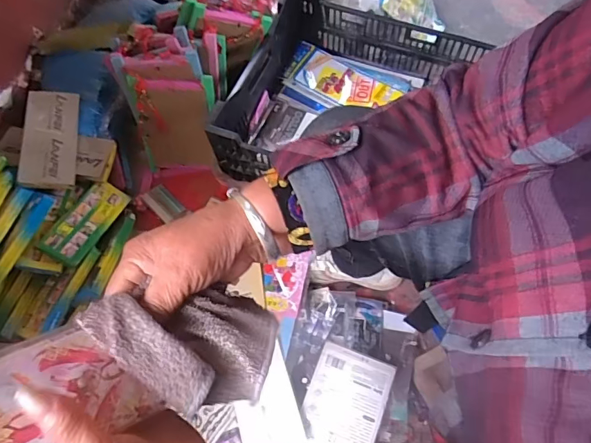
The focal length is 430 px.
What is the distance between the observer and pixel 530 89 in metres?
0.276

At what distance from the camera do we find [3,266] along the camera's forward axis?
730mm

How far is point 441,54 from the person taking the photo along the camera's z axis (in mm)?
908

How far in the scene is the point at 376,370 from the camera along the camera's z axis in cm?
71.6

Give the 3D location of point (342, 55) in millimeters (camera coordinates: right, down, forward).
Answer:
(111, -395, 1025)

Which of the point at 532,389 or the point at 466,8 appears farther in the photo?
the point at 466,8

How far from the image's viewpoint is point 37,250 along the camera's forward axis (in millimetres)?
741

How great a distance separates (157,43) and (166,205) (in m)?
0.317

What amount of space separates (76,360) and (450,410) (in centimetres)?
30.3

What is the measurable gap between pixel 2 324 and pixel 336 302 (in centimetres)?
59.7

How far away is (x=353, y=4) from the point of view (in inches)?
37.77

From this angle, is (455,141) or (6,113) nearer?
(455,141)

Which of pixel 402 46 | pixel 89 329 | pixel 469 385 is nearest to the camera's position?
pixel 89 329

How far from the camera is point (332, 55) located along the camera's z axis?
1.012 meters

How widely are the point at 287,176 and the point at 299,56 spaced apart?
2.554 ft

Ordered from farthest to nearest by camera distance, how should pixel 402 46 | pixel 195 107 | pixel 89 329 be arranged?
pixel 402 46
pixel 195 107
pixel 89 329

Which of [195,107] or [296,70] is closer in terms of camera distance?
[195,107]

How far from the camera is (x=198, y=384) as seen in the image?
269 millimetres

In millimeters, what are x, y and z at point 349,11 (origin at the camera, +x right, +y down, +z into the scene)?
(113, -443, 911)

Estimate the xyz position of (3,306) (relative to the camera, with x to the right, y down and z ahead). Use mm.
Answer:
(-518, 152, 767)

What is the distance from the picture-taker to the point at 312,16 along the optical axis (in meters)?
0.955

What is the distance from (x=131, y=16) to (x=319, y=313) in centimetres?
77.0

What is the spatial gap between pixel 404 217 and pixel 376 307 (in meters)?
0.485
